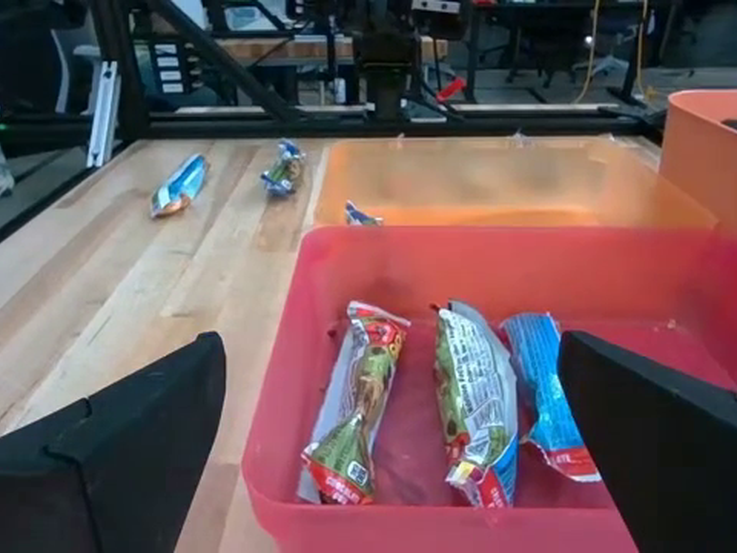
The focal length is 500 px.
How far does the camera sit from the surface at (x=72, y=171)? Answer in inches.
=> The distance between the lens and the surface at (x=72, y=171) is 23.3 in.
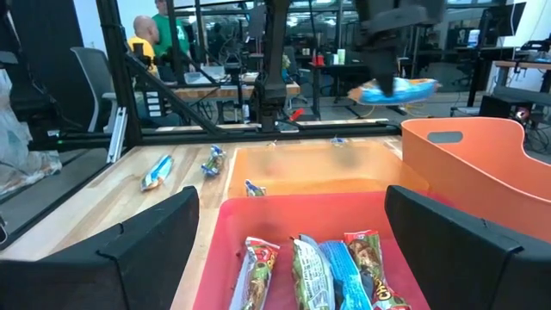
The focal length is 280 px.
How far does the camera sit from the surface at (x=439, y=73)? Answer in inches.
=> The distance between the lens and the surface at (x=439, y=73) is 159.0 in.
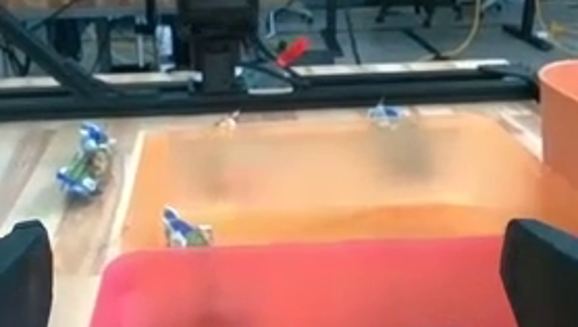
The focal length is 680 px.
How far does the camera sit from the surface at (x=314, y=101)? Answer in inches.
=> The distance between the lens and the surface at (x=314, y=101) is 29.9 in.
